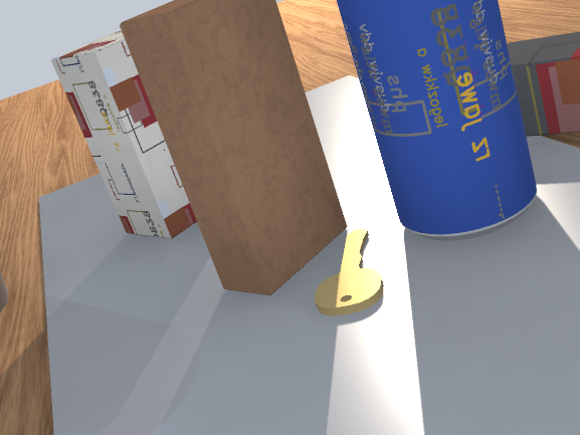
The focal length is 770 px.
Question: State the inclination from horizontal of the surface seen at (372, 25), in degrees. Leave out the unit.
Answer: 90

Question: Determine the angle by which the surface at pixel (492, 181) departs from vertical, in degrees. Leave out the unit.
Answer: 0

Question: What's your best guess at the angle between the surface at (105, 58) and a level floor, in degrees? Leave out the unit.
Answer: 90

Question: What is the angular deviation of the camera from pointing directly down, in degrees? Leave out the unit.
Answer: 68

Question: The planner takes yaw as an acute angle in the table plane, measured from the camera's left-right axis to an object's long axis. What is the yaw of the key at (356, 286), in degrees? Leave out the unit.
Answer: 81

